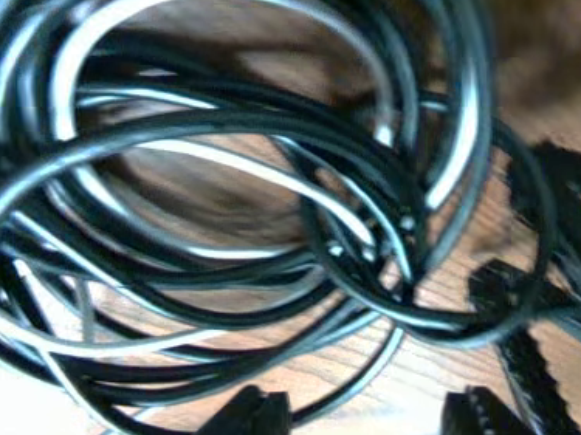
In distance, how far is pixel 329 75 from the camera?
117 mm

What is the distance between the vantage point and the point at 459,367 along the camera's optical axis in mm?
229

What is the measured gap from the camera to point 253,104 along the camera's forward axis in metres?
0.109

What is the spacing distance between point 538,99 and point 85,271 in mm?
121

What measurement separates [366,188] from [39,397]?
0.450 ft

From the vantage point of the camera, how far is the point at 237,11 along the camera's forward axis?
0.105m

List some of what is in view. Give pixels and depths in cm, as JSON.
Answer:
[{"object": "black coils", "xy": [223, 191], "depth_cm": 13.4}]

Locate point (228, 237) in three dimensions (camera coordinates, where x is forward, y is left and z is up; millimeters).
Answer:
(145, 17, -6)

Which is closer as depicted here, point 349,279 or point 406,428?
point 349,279

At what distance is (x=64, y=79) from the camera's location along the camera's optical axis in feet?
0.326

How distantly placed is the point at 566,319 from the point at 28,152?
0.481 ft

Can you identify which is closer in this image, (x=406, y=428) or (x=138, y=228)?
(x=138, y=228)

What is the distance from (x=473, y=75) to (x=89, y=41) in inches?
2.83

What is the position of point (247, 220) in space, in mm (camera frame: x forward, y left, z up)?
(142, 11, -1)

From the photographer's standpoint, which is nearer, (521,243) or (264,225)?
(264,225)

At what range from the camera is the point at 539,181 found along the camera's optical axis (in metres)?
0.109

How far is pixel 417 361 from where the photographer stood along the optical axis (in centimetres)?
21.6

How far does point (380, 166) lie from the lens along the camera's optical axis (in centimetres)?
11.2
